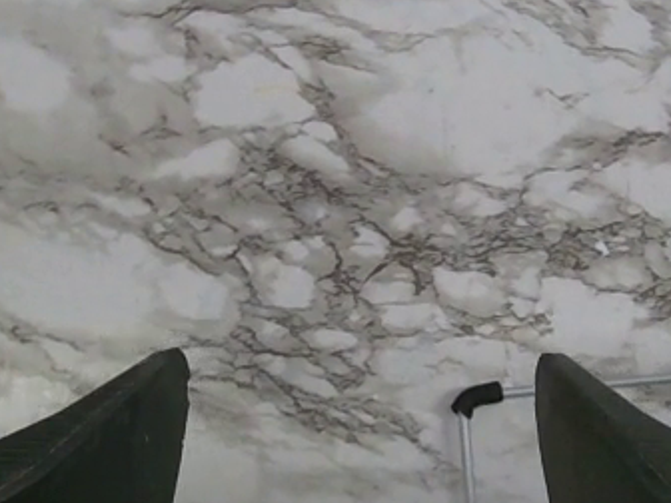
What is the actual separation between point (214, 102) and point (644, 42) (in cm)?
25.8

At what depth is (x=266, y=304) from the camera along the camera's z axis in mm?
369

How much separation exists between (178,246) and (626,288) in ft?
0.771

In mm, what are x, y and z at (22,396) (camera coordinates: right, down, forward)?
(-131, 61, 337)

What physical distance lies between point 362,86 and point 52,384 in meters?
0.206

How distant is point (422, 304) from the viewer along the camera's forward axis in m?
0.386

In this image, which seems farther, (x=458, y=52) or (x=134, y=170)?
(x=458, y=52)

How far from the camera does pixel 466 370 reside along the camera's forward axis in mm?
383

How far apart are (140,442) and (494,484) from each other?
0.283 m

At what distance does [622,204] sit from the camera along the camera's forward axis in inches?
16.78

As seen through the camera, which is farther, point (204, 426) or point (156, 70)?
point (156, 70)

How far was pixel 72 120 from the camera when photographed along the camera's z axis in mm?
369

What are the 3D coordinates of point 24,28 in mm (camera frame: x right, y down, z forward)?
(-143, -103, 375)

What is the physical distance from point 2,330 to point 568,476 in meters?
0.284

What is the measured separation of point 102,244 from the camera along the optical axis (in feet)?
1.177

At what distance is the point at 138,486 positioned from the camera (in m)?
0.122

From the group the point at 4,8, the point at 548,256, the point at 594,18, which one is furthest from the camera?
the point at 594,18

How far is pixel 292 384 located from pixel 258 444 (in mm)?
31

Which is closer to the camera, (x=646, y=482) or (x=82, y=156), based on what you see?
(x=646, y=482)

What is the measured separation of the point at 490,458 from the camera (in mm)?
374

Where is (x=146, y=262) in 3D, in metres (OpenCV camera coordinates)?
(-0.085, 0.005, 0.361)

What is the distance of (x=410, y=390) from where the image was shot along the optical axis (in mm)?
374

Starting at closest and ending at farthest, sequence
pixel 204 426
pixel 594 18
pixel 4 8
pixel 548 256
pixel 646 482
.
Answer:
pixel 646 482, pixel 204 426, pixel 4 8, pixel 548 256, pixel 594 18
